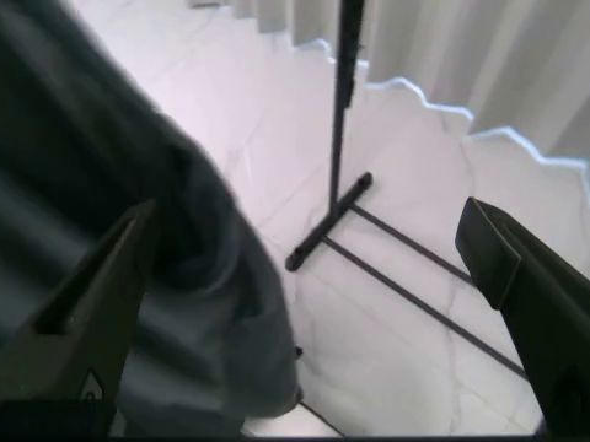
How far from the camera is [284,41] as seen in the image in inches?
64.50

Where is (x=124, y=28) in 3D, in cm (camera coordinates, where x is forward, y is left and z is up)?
(173.2, 76.5, 86.5)

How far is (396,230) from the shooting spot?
46.50 inches

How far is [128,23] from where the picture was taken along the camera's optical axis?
175.2 centimetres

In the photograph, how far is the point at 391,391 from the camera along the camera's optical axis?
96.5 cm

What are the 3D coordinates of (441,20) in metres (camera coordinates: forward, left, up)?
(1.214, -0.450, 0.617)

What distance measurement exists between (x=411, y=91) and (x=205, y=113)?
763mm

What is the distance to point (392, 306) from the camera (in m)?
1.069

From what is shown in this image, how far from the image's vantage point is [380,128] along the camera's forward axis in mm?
1391

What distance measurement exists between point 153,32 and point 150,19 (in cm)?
10.7

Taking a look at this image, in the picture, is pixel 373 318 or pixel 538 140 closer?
pixel 373 318

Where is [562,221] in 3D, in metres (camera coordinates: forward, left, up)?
(1.180, -0.790, -0.002)

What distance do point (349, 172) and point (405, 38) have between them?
51.2cm

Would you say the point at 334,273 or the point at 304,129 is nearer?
the point at 334,273

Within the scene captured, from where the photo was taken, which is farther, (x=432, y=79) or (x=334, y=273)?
(x=432, y=79)

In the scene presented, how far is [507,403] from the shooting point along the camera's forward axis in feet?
3.090

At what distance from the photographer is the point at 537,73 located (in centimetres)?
114.0

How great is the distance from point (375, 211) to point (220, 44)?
100.1 cm

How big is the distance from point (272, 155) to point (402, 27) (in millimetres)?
611

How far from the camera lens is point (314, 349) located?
1019 mm

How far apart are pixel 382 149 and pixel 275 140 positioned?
36.6cm
